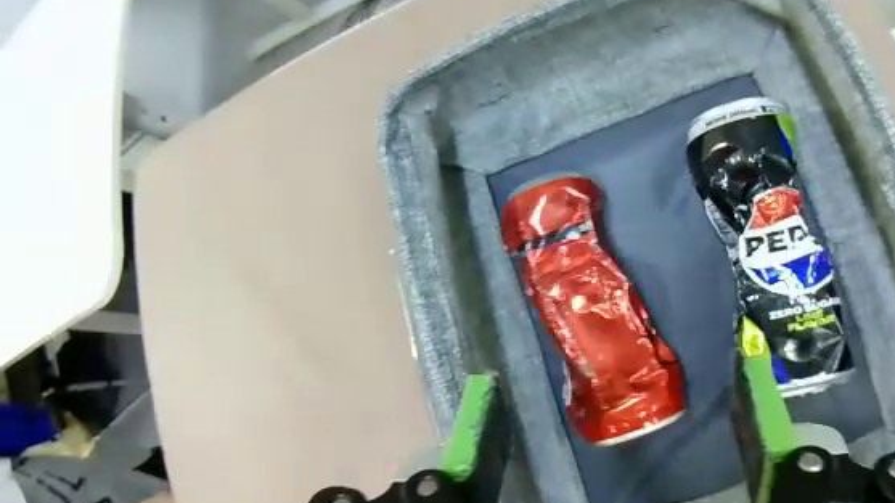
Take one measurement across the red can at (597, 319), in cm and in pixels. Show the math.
Real size ≈ 13.2 cm
Edges: (547, 181), (640, 437)
Size in pixels = √((640 − 547)² + (437 − 181)²) = 272 px
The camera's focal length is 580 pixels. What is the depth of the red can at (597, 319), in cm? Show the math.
Distance = focal length × real size / size in pixels = 580 × 13.2 / 272 = 28.1 cm
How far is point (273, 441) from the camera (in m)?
0.36
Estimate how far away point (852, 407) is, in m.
0.25
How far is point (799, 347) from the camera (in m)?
0.22
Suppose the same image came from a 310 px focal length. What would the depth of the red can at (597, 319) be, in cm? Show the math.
Distance = focal length × real size / size in pixels = 310 × 13.2 / 272 = 15.0 cm
